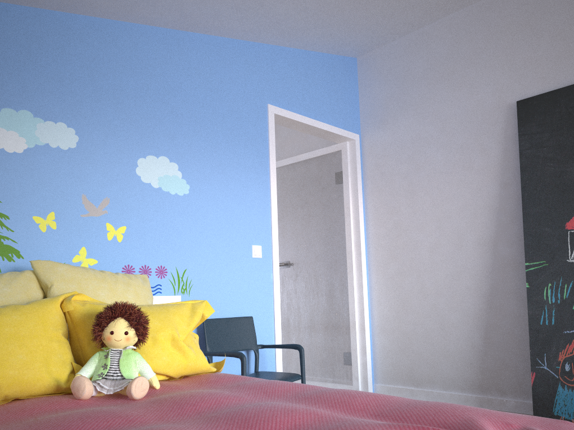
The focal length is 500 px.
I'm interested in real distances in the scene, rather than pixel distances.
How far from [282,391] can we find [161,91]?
1975 mm

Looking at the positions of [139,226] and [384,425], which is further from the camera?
[139,226]

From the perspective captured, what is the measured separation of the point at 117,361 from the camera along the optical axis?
65.4 inches

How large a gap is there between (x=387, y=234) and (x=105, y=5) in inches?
99.2

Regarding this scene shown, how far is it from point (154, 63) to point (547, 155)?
243 cm

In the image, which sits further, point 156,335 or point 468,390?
point 468,390

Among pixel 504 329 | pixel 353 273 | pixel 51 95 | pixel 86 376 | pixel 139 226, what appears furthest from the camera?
pixel 353 273

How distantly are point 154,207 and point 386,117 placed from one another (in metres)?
2.17

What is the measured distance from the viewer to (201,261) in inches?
115

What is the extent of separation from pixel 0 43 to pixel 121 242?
3.52 feet

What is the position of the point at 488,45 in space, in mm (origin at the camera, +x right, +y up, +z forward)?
(1403, 1176, 3533)

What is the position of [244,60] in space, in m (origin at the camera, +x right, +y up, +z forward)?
(-0.29, 1.05, 3.43)

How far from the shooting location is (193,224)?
2934 millimetres

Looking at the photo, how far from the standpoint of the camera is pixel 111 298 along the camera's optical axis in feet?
6.98

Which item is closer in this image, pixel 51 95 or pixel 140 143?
pixel 51 95

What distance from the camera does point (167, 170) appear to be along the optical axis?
287cm

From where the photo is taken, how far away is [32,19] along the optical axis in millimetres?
2464

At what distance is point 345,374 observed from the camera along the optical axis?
156 inches

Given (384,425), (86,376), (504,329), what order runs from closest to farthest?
(384,425) < (86,376) < (504,329)

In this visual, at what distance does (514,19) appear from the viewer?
3425 mm

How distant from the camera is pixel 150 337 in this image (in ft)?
6.10

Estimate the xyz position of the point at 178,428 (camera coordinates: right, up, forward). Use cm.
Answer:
(-25, -50, 113)

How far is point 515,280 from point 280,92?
2.06 m
